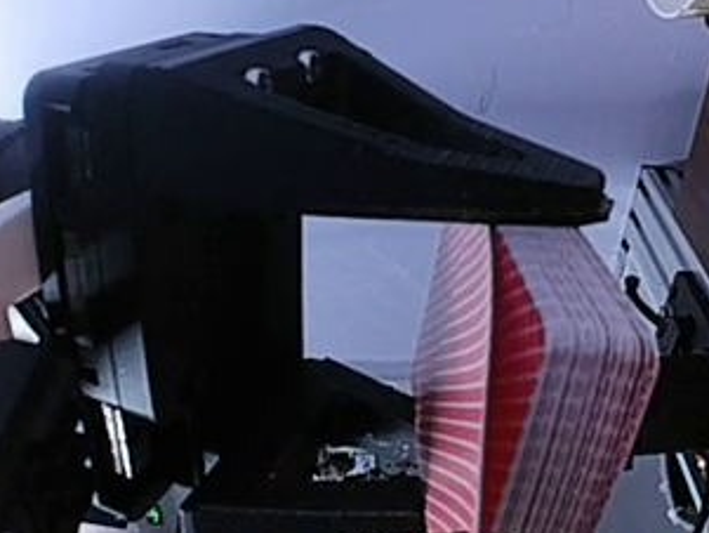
[request] How far is the surface at column 446, row 180 from me, looking through this camera in centimeters?
[reply] 12.7 cm.
[request] How far is the surface at column 191, row 277 from me, looking through this camera in centimeters?
[reply] 15.8 cm.
[request] How far is the surface at column 142, row 185 from me, looking through this camera in centimeters?
[reply] 13.8 cm.
[request] How far is the surface at column 413, row 3 from me, looking through this camera in centimeters?
[reply] 53.6 cm.
[request] How far is the surface at column 208, row 501 from me, looking through this camera in centimeters?
[reply] 16.3 cm.
[request] How far is the surface at column 458, row 170 from me, looking through this camera in centimeters?
[reply] 12.7 cm.
[request] Taking depth into account, what's the distance between the surface at column 458, row 170 and the surface at column 191, row 277 in centimeters?
[reply] 6.0 cm.
[request] Find the distance between the surface at column 561, row 517 and the camera. [centimeters]
[reply] 10.6 cm.
